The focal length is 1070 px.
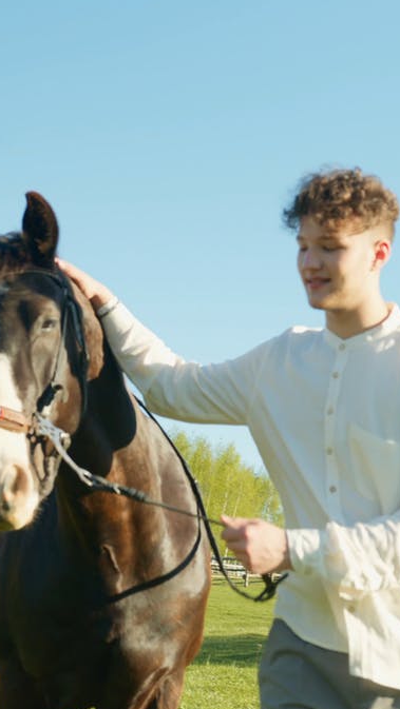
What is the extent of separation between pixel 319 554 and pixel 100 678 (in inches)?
85.0

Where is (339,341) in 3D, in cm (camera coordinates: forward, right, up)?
(314, 41, 4)

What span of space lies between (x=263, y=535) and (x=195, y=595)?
2307 mm

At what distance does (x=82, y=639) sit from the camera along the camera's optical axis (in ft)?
14.6

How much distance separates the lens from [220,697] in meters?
12.1

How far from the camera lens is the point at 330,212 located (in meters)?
2.97

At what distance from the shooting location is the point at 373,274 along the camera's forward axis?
3.07 meters

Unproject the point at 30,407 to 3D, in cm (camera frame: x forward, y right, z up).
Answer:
(355, -56, -17)

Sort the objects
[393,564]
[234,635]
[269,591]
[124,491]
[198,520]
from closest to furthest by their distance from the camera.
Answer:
1. [393,564]
2. [269,591]
3. [124,491]
4. [198,520]
5. [234,635]

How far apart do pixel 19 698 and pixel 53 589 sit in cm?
52

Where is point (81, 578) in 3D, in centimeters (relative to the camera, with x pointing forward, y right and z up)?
(443, -49, -93)

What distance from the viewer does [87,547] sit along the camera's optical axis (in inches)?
173

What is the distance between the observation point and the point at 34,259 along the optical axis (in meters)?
4.00

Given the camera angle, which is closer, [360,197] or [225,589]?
[360,197]

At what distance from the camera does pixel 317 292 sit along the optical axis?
301cm

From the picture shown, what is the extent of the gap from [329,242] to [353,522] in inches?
30.5

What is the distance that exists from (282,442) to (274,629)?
0.54 meters

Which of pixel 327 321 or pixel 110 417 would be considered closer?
pixel 327 321

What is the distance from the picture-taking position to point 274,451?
10.5 feet

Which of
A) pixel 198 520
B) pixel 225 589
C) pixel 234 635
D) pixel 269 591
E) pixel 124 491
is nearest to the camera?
pixel 269 591

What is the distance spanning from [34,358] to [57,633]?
4.53 ft

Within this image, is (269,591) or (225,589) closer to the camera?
(269,591)

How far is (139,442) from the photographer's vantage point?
4.52 meters
